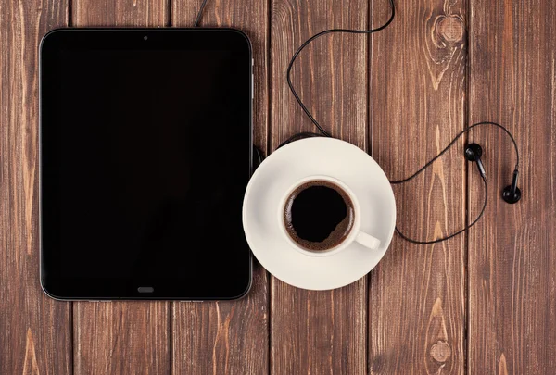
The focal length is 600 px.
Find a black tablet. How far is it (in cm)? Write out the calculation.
Position in the image: (144, 162)
Edge pixels: (142, 297), (147, 29)
Span in the image = sqrt((147 - 142)^2 + (297 - 29)^2) = 268 px
True span ≈ 24.0 cm
Distance from the camera = focal length * true span / span in the image = 600 * 24.0 / 268 = 53.7 cm
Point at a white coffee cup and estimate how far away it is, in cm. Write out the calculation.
Position in the image: (350, 236)
Edge pixels: (282, 198), (379, 244)
Span in the image = sqrt((379 - 282)^2 + (244 - 198)^2) = 107 px
True span ≈ 9.0 cm
Distance from the camera = focal length * true span / span in the image = 600 * 9.0 / 107 = 50.5 cm
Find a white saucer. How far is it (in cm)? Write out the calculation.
Position in the image: (306, 167)
Edge pixels: (271, 272), (363, 152)
Span in the image = sqrt((363 - 271)^2 + (272 - 152)^2) = 151 px
True span ≈ 13.1 cm
Distance from the camera = focal length * true span / span in the image = 600 * 13.1 / 151 = 52.1 cm
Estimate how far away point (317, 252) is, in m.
0.51
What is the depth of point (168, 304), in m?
0.55
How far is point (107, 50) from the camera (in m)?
0.54
